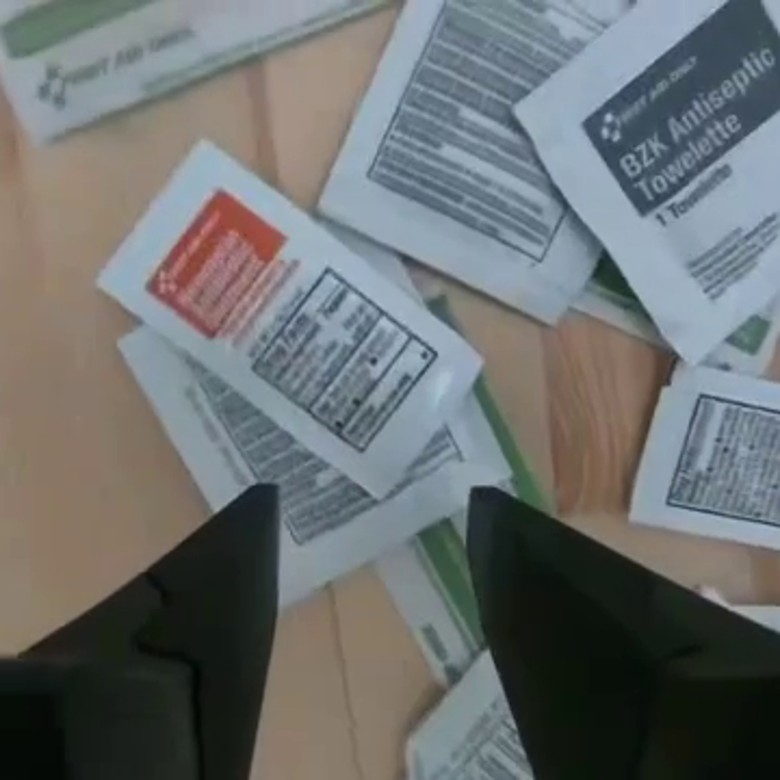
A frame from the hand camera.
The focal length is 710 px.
Which edge of the image, right or left, is the gripper closer to than the packet at (713, 159) is? Answer in JSON.
=> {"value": "left"}
If you were moving the packet at (713, 159) instead, would you move it left or right, as the camera sees it, to put it dead centre? Answer in JSON.
=> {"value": "left"}
